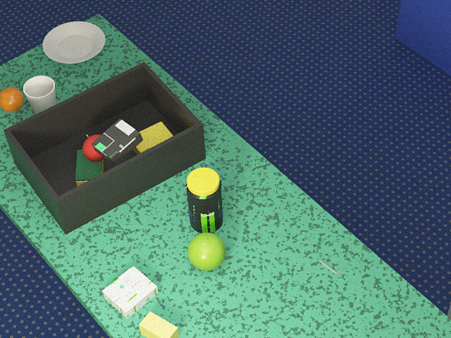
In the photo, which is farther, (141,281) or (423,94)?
(423,94)

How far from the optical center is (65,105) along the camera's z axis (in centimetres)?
210.5

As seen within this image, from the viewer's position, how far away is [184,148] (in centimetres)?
206.2

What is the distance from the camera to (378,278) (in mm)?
1904

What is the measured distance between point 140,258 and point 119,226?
10.4 cm

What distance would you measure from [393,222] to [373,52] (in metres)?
0.818

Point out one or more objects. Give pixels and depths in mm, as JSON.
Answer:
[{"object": "box", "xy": [117, 141], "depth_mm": 2017}, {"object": "block", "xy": [157, 327], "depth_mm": 1802}]

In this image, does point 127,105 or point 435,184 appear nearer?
point 127,105

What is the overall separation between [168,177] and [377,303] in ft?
1.874

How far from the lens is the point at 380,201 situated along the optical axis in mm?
2998

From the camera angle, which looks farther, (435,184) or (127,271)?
(435,184)

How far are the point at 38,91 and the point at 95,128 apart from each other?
0.175m

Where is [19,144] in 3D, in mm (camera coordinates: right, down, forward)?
(-467, -55, 2022)

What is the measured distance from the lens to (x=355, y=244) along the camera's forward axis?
6.437 feet

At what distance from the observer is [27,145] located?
6.936 feet

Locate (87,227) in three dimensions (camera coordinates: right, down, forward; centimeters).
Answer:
(-31.3, 13.1, 201.6)

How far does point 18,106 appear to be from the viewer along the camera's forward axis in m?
2.228

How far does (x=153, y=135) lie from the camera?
2134 mm
